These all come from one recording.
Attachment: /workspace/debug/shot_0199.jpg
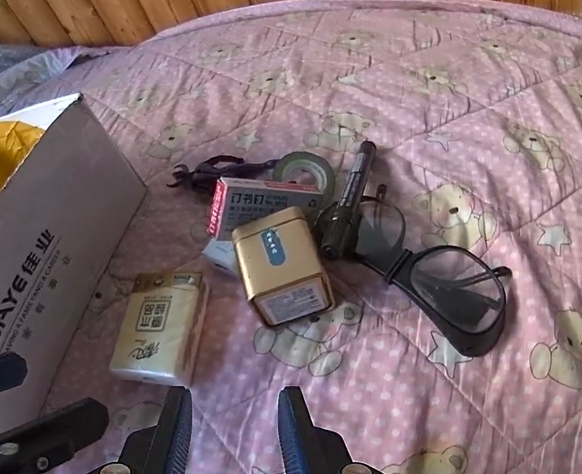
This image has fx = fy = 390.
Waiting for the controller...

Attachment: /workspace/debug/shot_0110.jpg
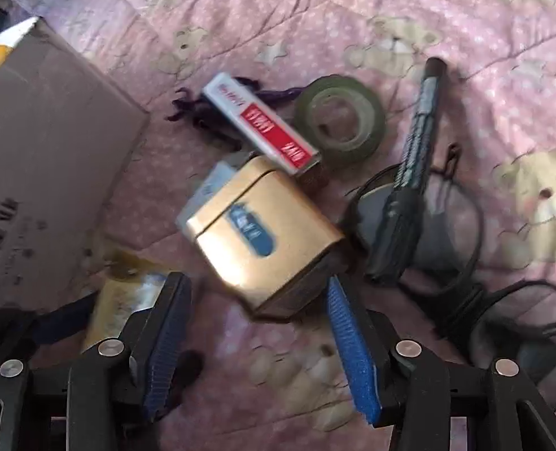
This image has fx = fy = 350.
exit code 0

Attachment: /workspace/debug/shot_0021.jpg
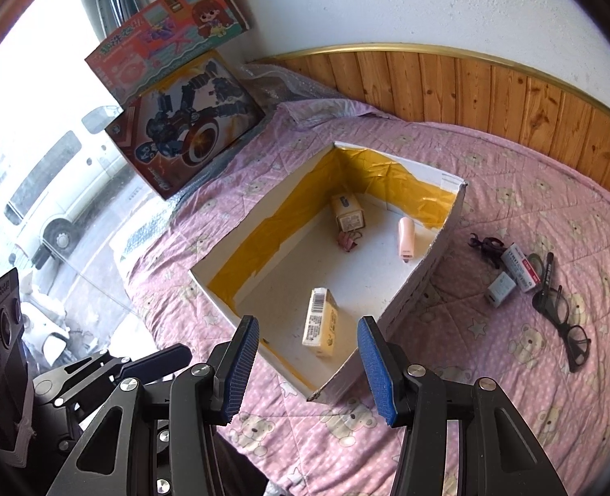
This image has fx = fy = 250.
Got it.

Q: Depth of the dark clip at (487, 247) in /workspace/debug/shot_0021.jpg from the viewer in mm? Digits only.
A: 312
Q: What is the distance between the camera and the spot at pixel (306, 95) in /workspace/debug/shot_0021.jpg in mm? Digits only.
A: 689
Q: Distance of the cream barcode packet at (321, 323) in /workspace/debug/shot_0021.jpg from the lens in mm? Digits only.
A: 281
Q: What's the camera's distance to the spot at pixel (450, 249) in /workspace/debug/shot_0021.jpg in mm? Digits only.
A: 344
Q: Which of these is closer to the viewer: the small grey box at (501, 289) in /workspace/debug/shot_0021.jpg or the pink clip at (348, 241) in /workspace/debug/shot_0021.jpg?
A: small grey box
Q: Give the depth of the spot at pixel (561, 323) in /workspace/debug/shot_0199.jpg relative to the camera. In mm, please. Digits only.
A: 203
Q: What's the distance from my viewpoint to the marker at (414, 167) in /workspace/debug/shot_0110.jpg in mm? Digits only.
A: 137
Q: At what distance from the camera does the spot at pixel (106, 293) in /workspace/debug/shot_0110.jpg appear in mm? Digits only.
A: 175
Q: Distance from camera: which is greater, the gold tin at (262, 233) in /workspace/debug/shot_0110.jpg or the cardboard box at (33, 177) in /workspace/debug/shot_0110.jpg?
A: cardboard box
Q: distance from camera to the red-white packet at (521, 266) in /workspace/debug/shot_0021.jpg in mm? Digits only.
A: 249
